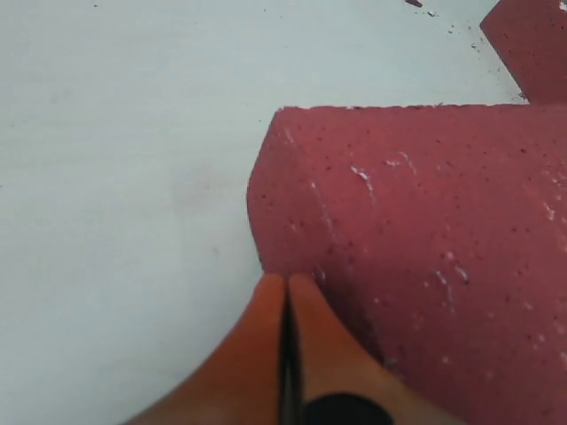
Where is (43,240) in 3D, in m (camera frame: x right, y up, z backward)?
(-0.076, -0.015, -0.142)

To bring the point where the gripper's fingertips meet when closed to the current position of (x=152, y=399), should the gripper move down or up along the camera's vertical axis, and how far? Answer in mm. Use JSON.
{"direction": "down", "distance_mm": 29}

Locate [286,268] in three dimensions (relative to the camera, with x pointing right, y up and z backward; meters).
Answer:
(0.002, -0.024, -0.140)

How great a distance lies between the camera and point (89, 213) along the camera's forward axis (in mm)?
151

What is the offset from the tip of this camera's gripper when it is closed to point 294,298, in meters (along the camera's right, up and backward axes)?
(0.001, 0.008, 0.020)

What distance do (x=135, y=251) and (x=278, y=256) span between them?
4.9 cm

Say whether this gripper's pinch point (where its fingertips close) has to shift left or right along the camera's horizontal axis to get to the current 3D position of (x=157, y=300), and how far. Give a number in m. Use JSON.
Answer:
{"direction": "left", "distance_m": 0.043}

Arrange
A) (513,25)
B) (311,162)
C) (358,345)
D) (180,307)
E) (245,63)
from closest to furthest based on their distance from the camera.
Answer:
(358,345)
(311,162)
(180,307)
(245,63)
(513,25)

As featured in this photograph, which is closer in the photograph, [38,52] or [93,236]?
[93,236]

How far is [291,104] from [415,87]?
8.6 centimetres

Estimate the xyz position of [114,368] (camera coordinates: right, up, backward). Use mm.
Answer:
(-49, -52, -130)

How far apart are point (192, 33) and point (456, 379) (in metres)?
0.18

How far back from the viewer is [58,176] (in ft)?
0.51

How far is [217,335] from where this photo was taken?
0.476ft

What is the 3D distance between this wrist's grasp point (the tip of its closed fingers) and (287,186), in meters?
0.04

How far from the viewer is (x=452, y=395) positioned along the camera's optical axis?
0.10 meters

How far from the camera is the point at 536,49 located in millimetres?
285

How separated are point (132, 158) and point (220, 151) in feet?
0.12

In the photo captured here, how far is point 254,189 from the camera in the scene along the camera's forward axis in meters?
0.16

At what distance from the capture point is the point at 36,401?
0.393 feet

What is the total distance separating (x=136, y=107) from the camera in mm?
180

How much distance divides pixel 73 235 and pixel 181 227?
3.5 cm

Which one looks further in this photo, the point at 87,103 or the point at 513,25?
the point at 513,25

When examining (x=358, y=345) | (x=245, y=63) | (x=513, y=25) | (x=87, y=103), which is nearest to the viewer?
(x=358, y=345)

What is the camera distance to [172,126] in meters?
0.18

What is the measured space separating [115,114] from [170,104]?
0.02 metres
